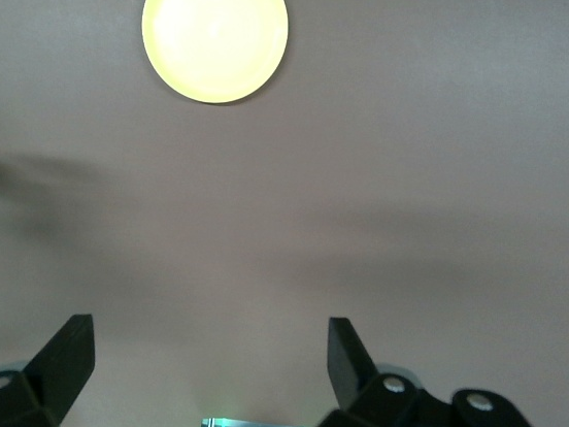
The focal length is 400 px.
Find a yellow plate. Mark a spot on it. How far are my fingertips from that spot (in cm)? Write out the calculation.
Where the fingertips would meet: pixel (215, 327), depth ≈ 16.4 cm
Yellow plate: pixel (214, 12), depth ≈ 51.1 cm
Ahead = object depth - fingertip depth = 51.1 - 16.4 = 34.7 cm
Right of the fingertips ≈ -2.4 cm
Down from the fingertips ≈ -27.7 cm
Distance = √(ahead² + right² + down²) = √(34.7² + (-2.4)² + (-27.7)²) = 44.5 cm
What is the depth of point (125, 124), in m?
0.550
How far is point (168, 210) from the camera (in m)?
0.574
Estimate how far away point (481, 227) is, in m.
0.565
